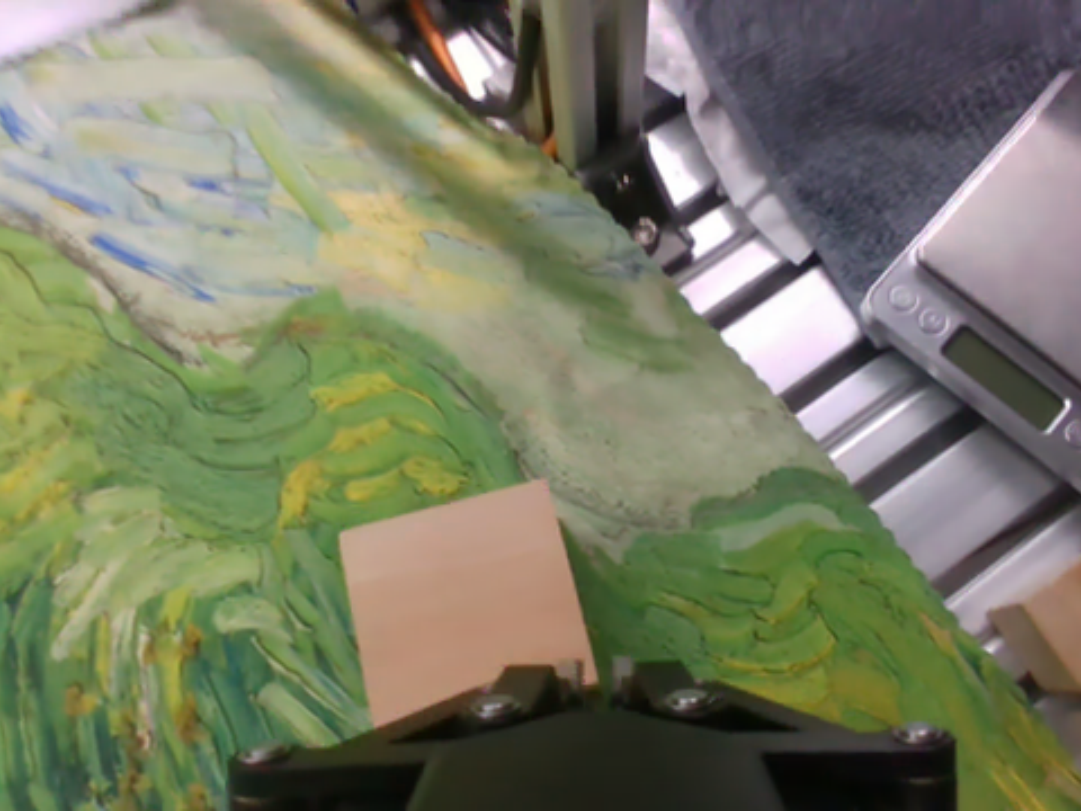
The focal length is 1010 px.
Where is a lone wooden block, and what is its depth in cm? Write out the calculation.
Pixel: (467, 598)
Opposite edges: (357, 637), (573, 581)
Span in pixels = √((573 - 357)² + (637 - 581)²) = 223 px
Real span ≈ 6.0 cm
Depth = focal length · real span / span in pixels = 1010 · 6.0 / 223 = 27.2 cm
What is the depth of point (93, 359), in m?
0.352
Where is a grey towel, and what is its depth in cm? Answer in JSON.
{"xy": [872, 113], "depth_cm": 37.4}
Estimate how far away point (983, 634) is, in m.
0.337
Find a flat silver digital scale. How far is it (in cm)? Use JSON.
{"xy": [1075, 269], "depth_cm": 35.0}
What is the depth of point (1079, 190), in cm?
35.8
